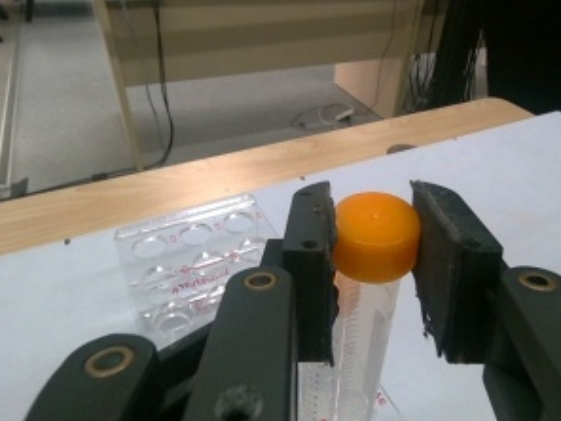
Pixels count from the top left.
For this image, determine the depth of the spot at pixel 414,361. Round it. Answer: 24 centimeters
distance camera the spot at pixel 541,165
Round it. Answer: 41 centimeters
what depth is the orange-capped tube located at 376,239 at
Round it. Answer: 9 centimeters
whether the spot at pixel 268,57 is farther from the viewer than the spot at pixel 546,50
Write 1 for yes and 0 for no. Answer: 1
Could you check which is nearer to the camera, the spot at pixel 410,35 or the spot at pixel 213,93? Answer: the spot at pixel 410,35
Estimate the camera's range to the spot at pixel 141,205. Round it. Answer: 39 centimeters
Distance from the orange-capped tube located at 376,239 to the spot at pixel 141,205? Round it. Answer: 33 centimeters
